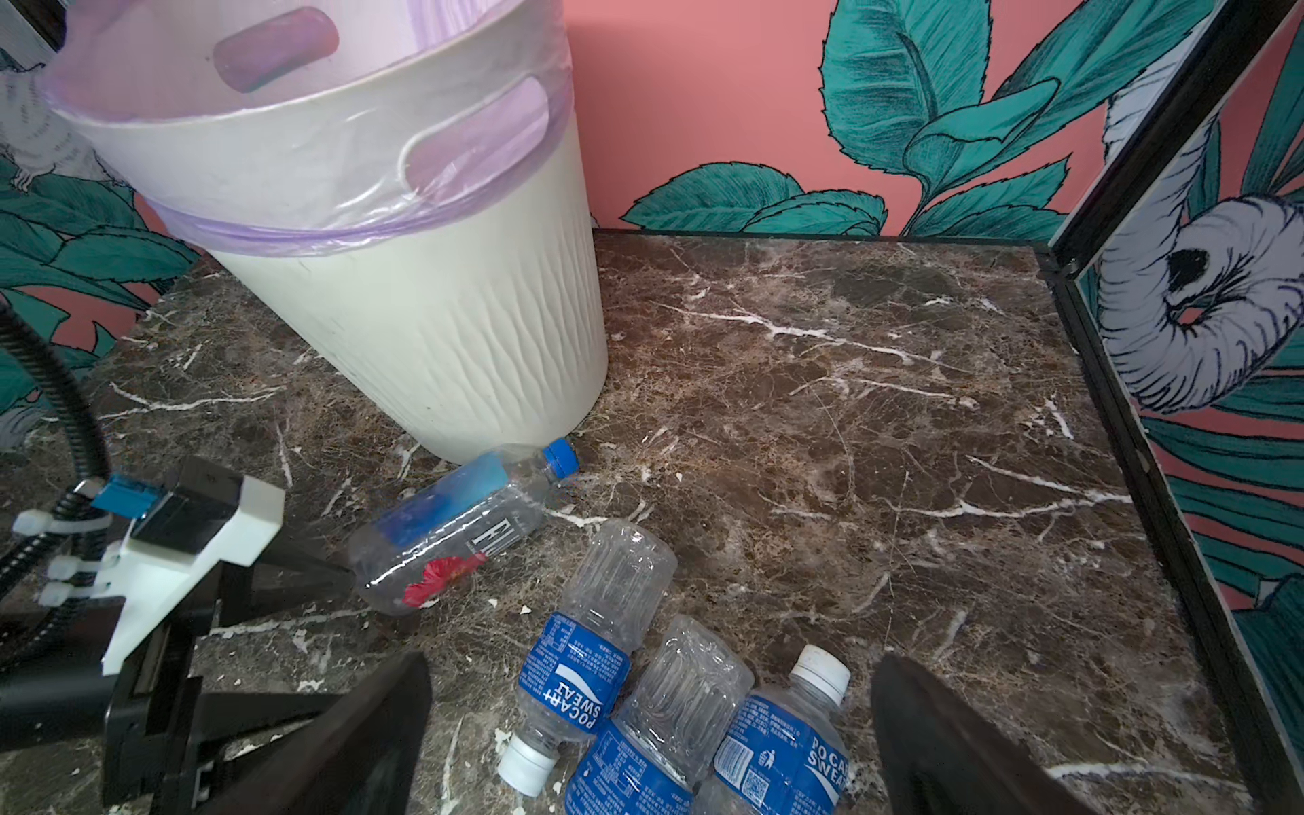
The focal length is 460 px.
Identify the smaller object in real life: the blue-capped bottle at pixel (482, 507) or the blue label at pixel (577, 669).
blue label
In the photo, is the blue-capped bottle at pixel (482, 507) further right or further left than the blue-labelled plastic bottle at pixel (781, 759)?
left
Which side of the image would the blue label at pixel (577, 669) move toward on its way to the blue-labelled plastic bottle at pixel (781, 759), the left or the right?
right
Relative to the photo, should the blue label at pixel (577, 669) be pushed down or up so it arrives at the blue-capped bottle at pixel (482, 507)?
up
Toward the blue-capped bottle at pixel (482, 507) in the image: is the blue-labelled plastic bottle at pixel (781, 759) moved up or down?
up
